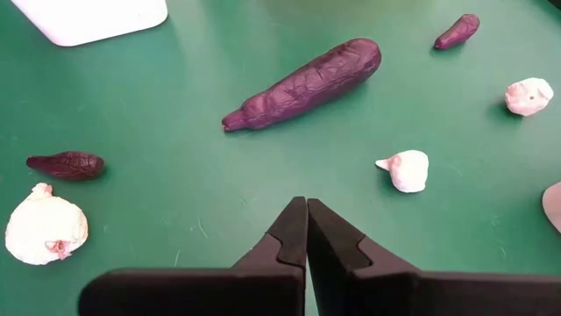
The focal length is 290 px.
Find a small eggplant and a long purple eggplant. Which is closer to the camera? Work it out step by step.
Small eggplant: pixel (65, 164), depth ~ 21.6 cm
Long purple eggplant: pixel (306, 83), depth ~ 24.4 cm
Comparison: 21.6 < 24.4
Closer to the camera: small eggplant
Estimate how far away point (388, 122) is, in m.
0.268
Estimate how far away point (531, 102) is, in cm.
26.0
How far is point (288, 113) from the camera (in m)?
0.249
